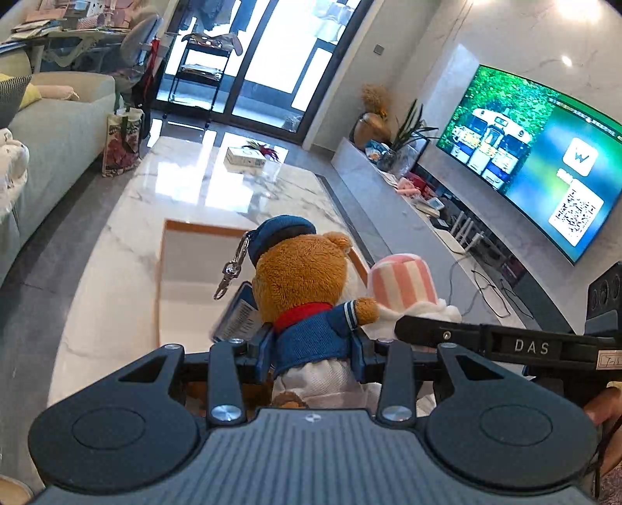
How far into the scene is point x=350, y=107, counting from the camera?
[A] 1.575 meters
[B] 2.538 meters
[B]
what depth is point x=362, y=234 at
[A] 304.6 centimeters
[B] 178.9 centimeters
[B]
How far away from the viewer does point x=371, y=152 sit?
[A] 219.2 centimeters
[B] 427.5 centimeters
[A]
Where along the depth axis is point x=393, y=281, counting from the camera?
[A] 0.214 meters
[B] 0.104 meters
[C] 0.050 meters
[A]
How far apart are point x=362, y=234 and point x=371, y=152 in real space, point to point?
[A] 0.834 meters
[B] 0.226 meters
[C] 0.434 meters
[A]
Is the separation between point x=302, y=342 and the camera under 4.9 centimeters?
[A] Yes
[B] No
[B]
